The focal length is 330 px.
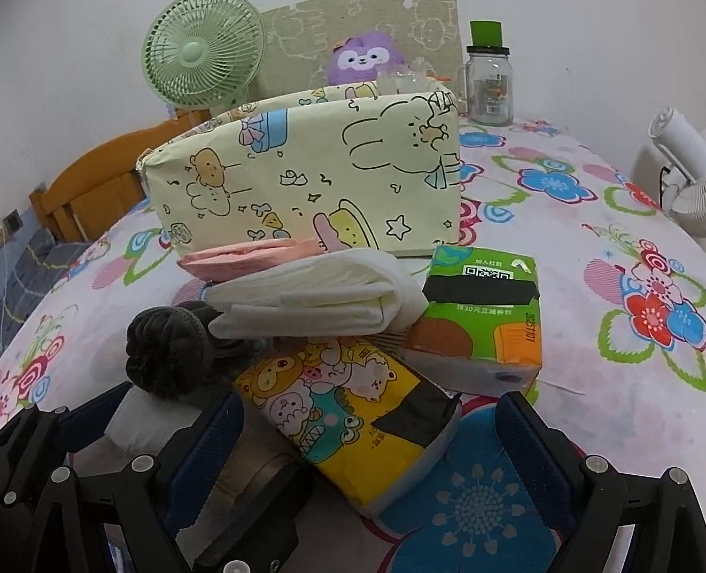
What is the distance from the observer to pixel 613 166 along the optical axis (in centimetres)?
55.4

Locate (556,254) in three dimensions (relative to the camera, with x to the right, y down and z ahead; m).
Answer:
(0.128, -0.022, 0.180)

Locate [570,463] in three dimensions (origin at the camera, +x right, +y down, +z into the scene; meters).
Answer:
(0.055, 0.044, 0.061)

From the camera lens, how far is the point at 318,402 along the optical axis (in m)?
0.103

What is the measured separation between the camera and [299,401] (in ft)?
0.343

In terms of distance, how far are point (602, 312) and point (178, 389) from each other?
0.677ft

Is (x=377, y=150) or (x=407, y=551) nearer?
(x=407, y=551)

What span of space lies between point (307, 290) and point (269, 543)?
0.261 ft

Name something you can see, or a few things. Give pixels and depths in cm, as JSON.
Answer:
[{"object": "yellow cartoon tissue pack", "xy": [349, 407], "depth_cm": 10.0}]

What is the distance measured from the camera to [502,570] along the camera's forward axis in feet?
0.215

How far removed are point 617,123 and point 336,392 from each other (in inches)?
32.07

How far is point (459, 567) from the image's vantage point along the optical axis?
0.070 meters

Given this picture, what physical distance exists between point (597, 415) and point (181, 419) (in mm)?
167

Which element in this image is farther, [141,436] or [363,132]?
[363,132]

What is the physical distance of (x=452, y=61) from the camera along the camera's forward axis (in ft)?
1.689

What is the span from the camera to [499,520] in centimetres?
8.0

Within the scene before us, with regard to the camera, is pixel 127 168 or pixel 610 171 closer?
pixel 610 171

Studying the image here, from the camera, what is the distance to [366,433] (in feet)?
0.305
